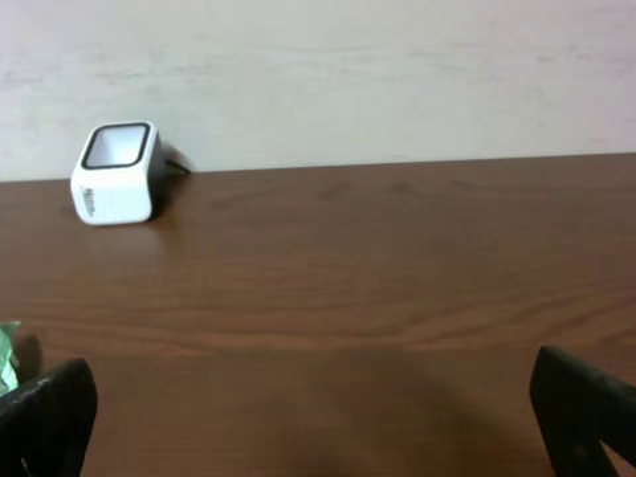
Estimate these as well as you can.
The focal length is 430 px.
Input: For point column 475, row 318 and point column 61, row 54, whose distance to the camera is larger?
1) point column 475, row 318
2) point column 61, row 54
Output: 2
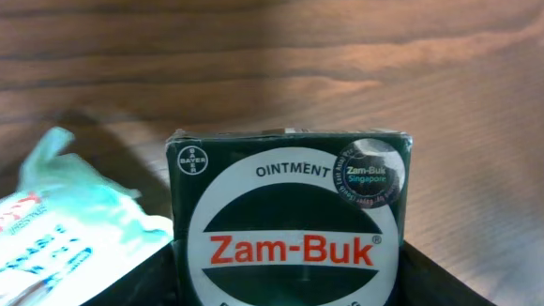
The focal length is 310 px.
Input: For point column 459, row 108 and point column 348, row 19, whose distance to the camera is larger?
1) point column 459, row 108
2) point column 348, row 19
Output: 1
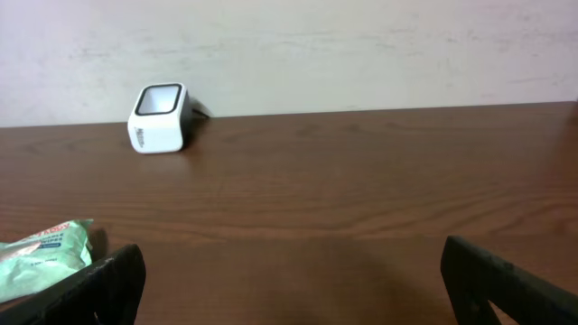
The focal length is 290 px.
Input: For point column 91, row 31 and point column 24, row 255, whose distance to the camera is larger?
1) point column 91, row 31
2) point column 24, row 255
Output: 1
